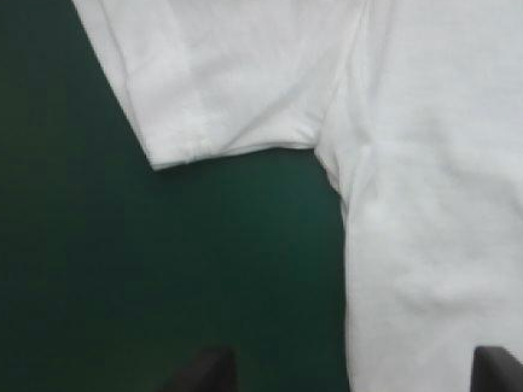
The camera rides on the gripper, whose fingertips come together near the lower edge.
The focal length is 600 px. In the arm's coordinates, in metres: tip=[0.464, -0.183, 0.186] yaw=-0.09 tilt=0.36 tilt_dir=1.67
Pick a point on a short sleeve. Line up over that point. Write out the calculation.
Short sleeve: pixel (222, 69)
Going straight down, the gripper lands at: (375, 309)
Error right in the image ≈ -0.057 m
Error up in the image ≈ 0.096 m
Image right, in the arm's axes = (cos(yaw), sin(yaw)) = (cos(-0.09), sin(-0.09)) = (0.996, -0.090)
Image up, in the arm's axes = (-sin(yaw), cos(yaw)) = (0.090, 0.996)
Move = error right · image right + error up · image up = -0.057 · (0.996, -0.090) + 0.096 · (0.090, 0.996) = (-0.048, 0.101) m
New position = tip + move = (0.464, -0.183) + (-0.048, 0.101) = (0.416, -0.082) m
Distance to move = √((-0.048)² + 0.101²) = 0.112 m
Already lined up (within 0.02 m)? 0.112 ≥ 0.02, so no
